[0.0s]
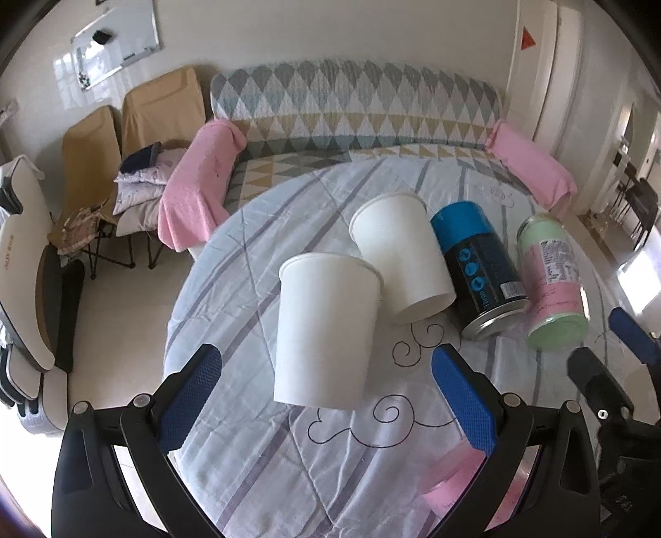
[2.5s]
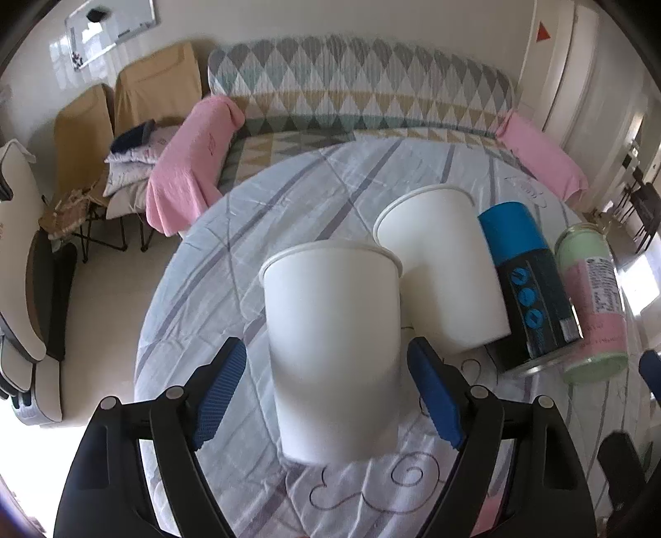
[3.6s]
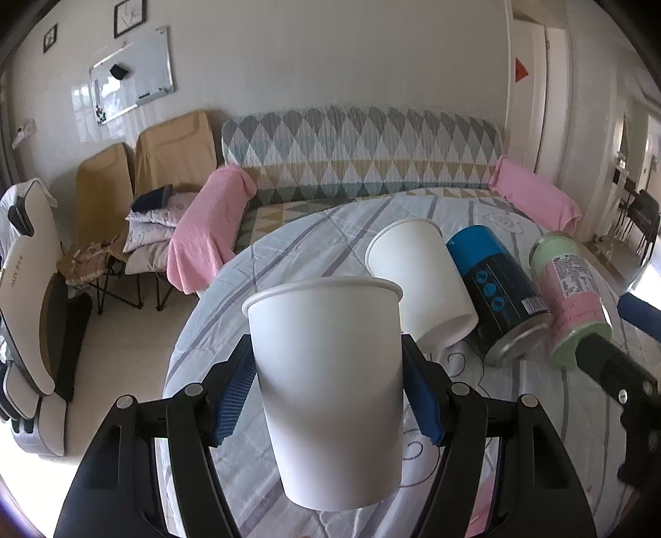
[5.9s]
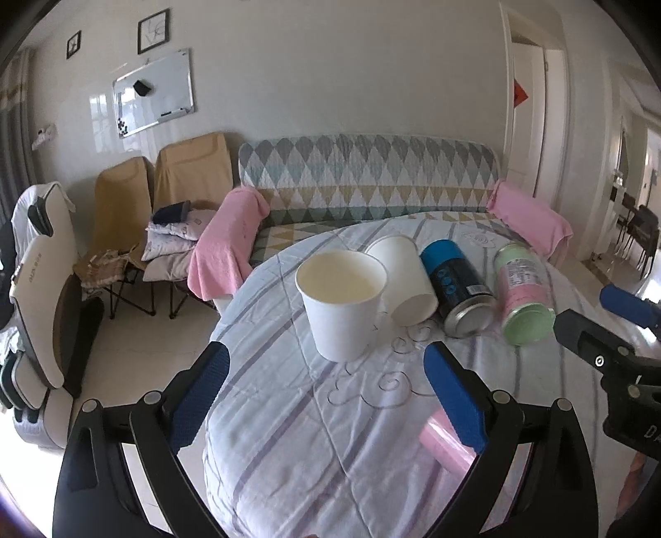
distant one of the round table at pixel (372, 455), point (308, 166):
Point (308, 166).
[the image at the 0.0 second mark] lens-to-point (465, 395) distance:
7 cm.
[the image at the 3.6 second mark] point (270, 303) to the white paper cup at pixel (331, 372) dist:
3 cm.
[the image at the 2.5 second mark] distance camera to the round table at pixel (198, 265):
18 cm.
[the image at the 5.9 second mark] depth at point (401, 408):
19 cm.
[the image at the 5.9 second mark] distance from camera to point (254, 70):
103 cm.
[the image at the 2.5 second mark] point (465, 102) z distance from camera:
94 cm.
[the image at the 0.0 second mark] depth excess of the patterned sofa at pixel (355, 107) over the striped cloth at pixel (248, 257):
77 cm.
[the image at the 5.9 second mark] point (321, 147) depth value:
123 cm.
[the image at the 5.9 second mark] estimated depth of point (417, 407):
19 cm.
